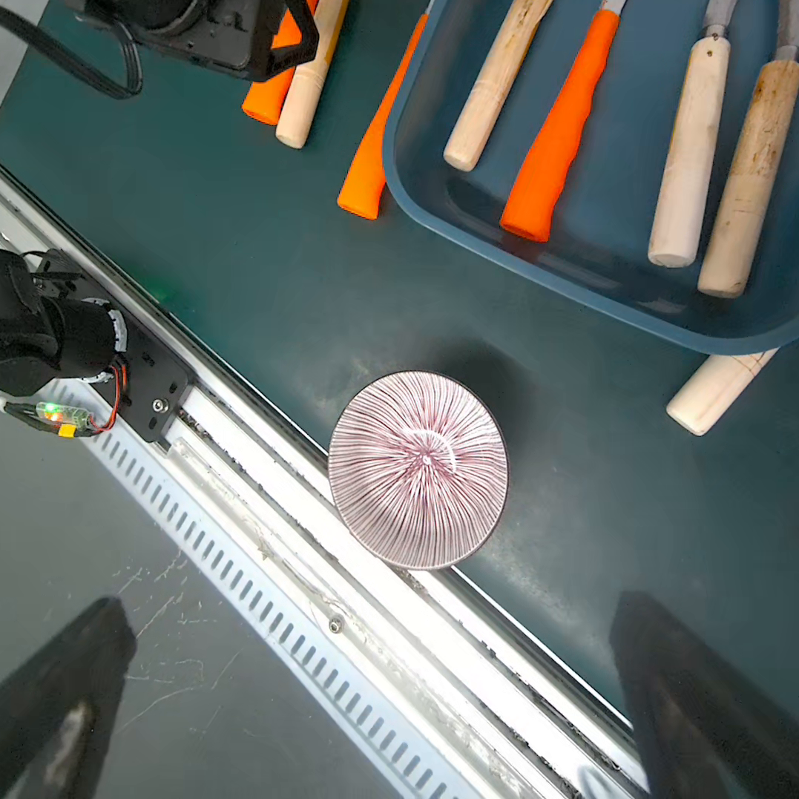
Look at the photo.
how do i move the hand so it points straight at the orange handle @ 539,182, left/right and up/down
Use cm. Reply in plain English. The move is 11.4cm to the right and 3.3cm up.
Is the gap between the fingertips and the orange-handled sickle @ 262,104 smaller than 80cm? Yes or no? Yes
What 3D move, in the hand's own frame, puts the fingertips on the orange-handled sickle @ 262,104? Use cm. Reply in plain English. In the end effector's own frame, reaching the orange-handled sickle @ 262,104 takes a move of 7.7cm to the left, 7.2cm up and 36.2cm forward.
